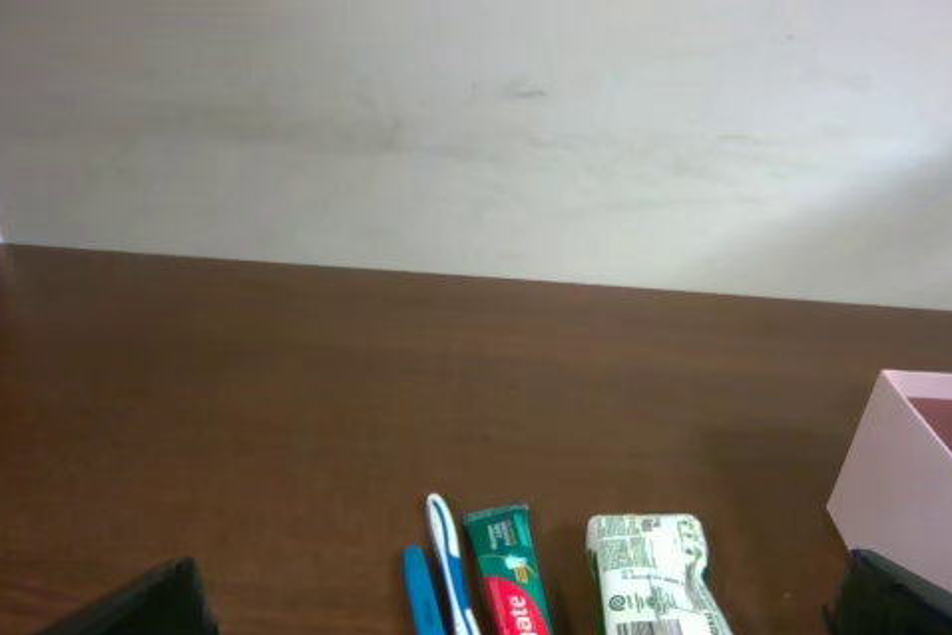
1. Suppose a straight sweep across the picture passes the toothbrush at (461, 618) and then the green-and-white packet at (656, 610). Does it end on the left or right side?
Right.
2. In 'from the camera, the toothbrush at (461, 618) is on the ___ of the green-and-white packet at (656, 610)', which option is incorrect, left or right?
Right.
